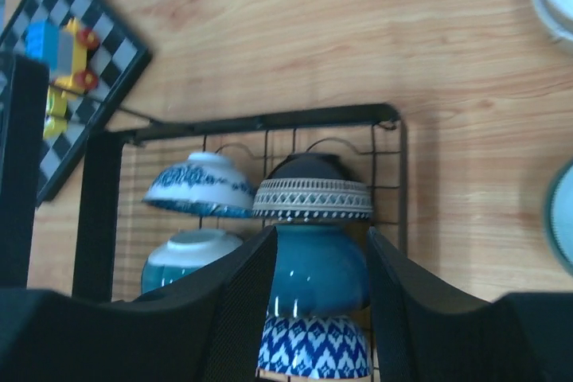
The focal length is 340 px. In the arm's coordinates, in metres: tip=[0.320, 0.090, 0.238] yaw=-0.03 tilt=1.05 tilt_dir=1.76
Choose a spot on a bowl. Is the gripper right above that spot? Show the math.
Bowl: pixel (200, 187)
Where the gripper would land: (403, 236)
Gap right in the picture ≈ -0.168 m
Gap up in the picture ≈ 0.044 m
Picture right, in the arm's axes = (cos(yaw), sin(yaw)) = (cos(-0.03), sin(-0.03)) = (1.000, -0.030)
Picture up, in the arm's axes = (-sin(yaw), cos(yaw)) = (0.030, 1.000)
Move = gap right * picture right + gap up * picture up = -0.168 * (1.000, -0.030) + 0.044 * (0.030, 1.000) = (-0.167, 0.049) m
Goal = tip + move = (0.320, 0.090) + (-0.167, 0.049) = (0.153, 0.139) m
Distance to move = sqrt((-0.167)^2 + 0.049^2) = 0.174 m
Lined up (within 0.02 m)? 0.174 >= 0.02, so no
